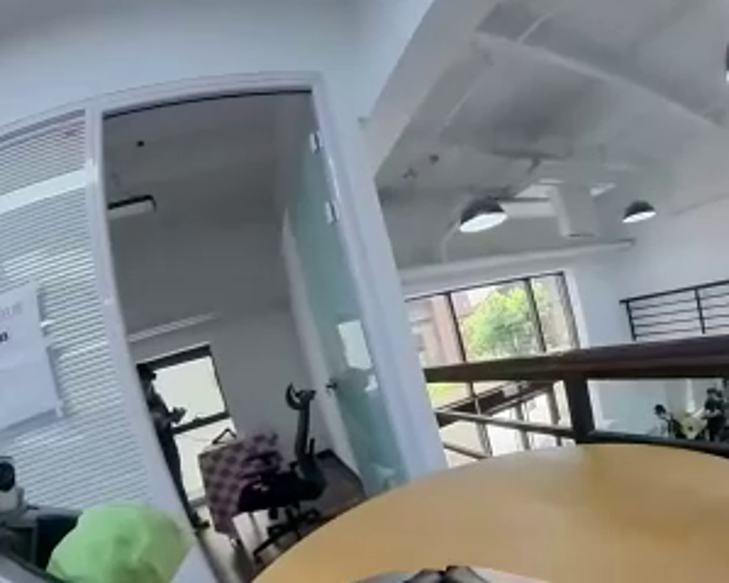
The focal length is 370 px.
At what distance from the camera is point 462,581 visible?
0.253 ft

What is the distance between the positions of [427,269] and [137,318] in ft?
11.232

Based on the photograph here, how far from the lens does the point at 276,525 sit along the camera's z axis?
2313mm

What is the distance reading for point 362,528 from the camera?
0.696 meters

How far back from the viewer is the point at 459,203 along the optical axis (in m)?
5.121

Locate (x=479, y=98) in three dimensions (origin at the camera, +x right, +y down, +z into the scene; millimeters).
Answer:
(1095, -2064, 3696)

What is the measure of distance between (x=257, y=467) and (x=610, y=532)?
2.672 meters

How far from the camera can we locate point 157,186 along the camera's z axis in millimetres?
3704

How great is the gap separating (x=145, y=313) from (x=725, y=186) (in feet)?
25.777

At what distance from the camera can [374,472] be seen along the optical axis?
6.065ft

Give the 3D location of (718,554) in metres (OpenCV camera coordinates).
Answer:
(0.425, 0.305, 0.238)

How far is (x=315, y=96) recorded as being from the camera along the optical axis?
5.621 ft

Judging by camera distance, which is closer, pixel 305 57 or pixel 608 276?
pixel 305 57

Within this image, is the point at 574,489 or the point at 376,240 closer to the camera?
the point at 574,489

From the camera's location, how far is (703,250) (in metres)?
4.433

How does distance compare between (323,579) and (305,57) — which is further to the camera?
(305,57)

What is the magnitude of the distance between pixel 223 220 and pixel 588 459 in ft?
14.500
